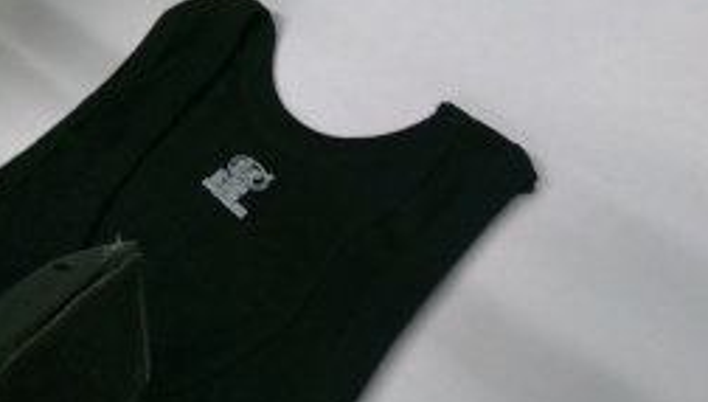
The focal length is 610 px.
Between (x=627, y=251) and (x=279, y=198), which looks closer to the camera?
(x=627, y=251)

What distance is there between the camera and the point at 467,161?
0.24m

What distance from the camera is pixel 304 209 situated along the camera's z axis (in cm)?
25.0

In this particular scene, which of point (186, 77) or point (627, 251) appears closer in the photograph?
point (627, 251)

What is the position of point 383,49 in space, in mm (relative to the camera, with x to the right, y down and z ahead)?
(14, -71, 288)

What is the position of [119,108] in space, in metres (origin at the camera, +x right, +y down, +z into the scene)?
(-0.115, -0.045, 0.306)

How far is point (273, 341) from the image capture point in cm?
22.3

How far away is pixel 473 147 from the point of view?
0.24 meters

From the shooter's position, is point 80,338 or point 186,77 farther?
point 186,77

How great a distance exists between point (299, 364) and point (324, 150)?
0.302ft

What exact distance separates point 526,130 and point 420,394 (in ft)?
0.37

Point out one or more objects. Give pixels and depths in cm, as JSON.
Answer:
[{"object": "neckline", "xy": [302, 136], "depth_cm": 27.0}]

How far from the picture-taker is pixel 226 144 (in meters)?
0.28

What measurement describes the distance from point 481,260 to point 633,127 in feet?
0.27

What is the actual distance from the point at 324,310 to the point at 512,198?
0.08 meters

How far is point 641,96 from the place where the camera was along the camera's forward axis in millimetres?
240

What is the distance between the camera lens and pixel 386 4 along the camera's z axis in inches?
11.94

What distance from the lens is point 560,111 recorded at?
0.811 feet
